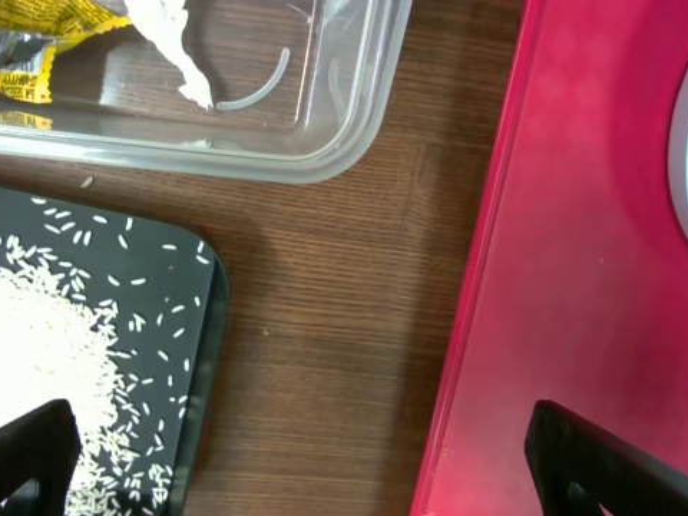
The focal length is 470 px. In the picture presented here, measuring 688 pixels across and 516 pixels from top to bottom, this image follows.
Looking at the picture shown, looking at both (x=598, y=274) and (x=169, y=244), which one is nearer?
(x=169, y=244)

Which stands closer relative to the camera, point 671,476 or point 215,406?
point 671,476

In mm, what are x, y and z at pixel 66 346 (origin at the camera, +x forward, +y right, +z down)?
(207, -130, 41)

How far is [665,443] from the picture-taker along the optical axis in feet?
0.916

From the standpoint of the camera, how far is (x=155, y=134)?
19.0 centimetres

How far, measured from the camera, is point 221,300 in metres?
0.216

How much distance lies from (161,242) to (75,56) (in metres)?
0.083

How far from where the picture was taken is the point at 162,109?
0.627 feet

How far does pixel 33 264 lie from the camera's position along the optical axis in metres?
0.196

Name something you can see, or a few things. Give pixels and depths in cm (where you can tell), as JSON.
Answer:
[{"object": "black tray", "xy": [205, 357], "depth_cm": 22.1}, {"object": "clear tub", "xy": [275, 144]}, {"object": "red tray", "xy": [564, 287], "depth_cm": 24.3}, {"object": "white tissue", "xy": [169, 42], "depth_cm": 18.1}]

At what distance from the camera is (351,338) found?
0.234m

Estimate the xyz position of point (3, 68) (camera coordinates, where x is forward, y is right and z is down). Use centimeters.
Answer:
(16.1, -12.6, -7.0)

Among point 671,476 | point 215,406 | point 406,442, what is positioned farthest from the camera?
point 406,442

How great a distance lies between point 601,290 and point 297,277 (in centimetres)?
15.5

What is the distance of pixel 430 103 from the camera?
21.1cm

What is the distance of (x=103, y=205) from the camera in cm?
19.8

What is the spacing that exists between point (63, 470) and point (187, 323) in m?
0.131

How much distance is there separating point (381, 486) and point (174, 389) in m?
0.127
